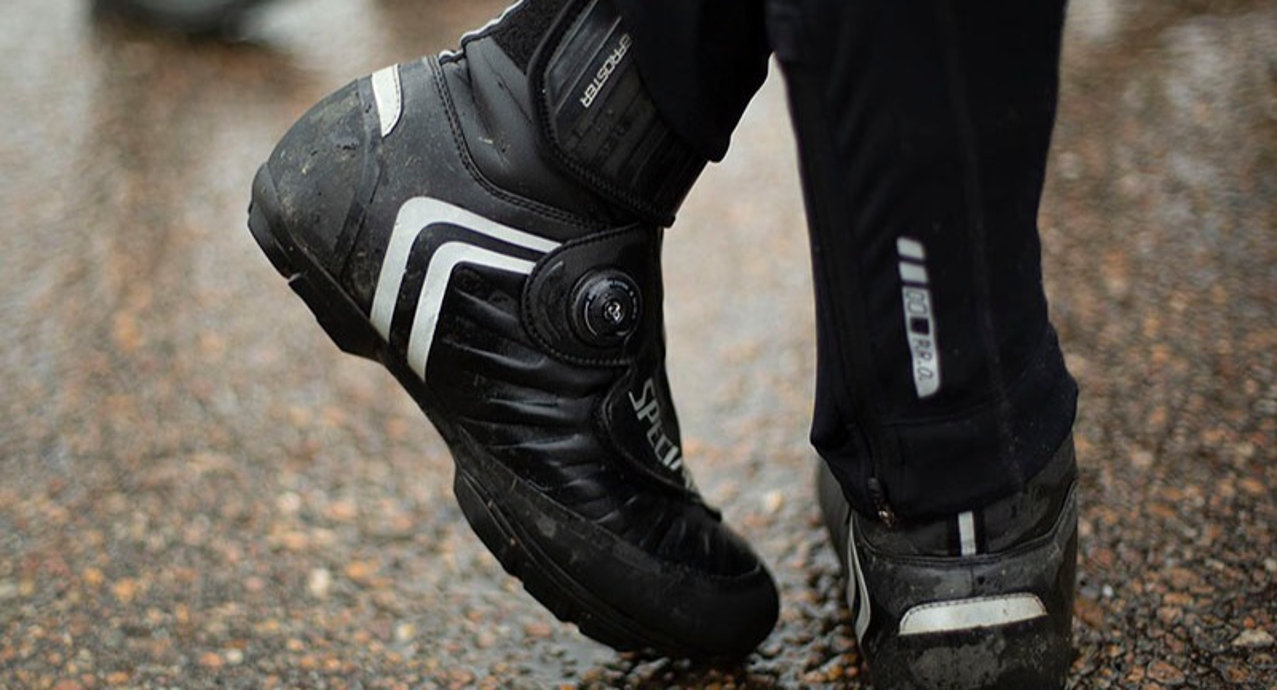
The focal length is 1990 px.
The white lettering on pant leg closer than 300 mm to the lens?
No
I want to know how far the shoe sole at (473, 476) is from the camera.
875 mm
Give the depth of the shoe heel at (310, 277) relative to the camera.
870 mm
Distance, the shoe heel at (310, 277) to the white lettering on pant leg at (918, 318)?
278 mm
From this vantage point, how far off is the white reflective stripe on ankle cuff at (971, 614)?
811 mm
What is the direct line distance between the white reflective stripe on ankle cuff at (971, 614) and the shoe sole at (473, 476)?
224 mm
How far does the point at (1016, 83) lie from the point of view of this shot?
713 mm
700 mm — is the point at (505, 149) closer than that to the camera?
No
